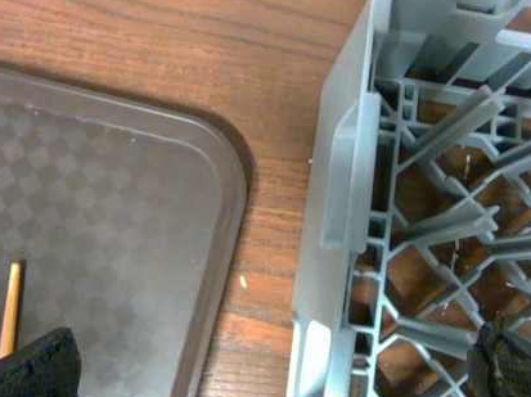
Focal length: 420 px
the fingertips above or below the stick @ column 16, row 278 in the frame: Below.
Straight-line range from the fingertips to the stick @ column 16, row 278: 210mm.
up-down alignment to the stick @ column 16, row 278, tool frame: Down by 66mm.
